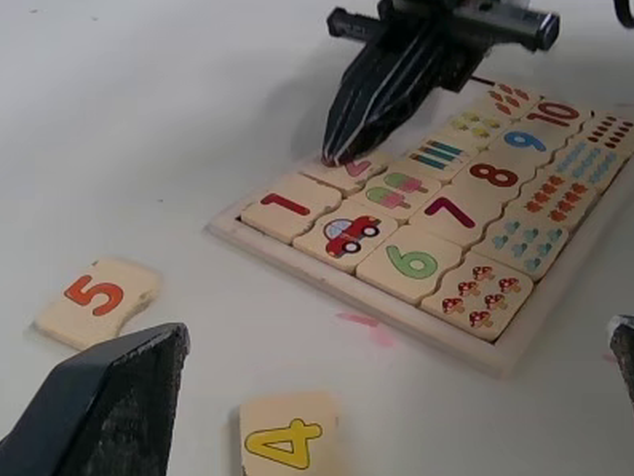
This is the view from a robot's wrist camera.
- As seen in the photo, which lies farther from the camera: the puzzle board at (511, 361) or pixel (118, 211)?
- Pixel (118, 211)
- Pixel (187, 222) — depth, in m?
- 0.272 m
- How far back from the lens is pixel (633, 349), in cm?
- 9.6 cm
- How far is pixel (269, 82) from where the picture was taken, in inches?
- 15.2 in
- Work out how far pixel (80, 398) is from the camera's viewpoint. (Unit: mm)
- 69 mm
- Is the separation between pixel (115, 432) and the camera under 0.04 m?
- No
